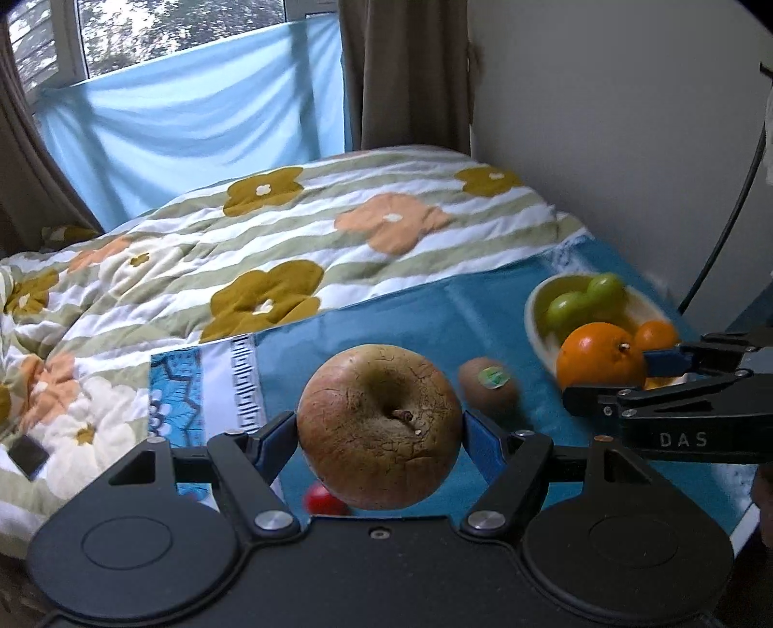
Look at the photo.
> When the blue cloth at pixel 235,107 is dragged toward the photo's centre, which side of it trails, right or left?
left
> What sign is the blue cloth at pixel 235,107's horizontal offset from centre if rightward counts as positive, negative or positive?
negative
